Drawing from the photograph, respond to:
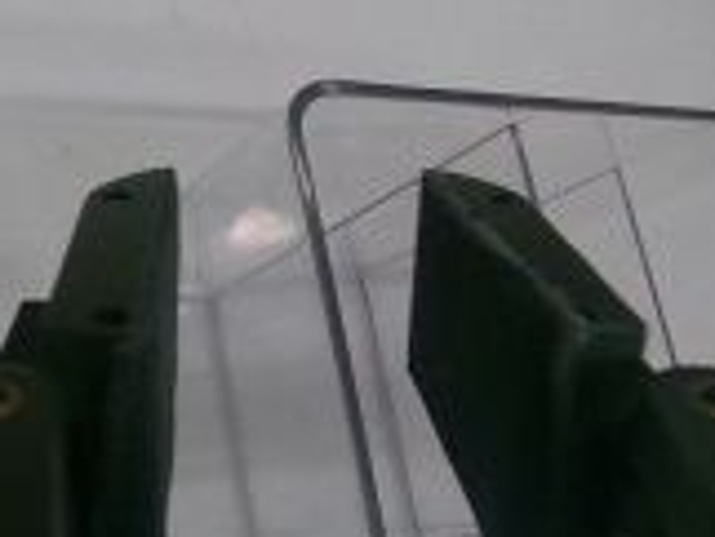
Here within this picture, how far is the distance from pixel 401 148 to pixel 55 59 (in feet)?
0.339

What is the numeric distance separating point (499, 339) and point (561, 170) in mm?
88

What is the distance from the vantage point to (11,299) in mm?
191

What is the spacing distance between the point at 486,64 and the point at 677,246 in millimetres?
103

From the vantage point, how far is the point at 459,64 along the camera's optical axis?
29.0 cm

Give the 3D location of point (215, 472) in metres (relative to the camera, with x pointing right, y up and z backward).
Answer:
(-0.020, -0.029, -0.135)

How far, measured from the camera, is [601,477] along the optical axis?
8.5cm

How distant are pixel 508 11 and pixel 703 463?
0.258 metres

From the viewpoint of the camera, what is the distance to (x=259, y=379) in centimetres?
12.3

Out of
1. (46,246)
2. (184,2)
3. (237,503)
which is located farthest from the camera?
(184,2)

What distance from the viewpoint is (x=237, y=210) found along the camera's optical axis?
0.399ft

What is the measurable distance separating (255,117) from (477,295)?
0.499 feet

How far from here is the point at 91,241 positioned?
92mm

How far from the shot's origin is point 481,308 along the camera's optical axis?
0.098 metres

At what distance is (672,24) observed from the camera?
0.361 metres

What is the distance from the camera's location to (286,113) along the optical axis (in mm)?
116

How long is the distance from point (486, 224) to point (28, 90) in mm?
141

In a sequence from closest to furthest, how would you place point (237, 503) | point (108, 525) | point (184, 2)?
1. point (108, 525)
2. point (237, 503)
3. point (184, 2)

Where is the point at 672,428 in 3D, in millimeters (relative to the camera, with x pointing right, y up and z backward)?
(23, -12, -75)

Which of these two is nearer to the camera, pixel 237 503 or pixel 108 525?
pixel 108 525

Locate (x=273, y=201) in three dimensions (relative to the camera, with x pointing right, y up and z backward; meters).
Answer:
(-0.011, 0.008, -0.118)

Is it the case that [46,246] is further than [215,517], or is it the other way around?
[46,246]
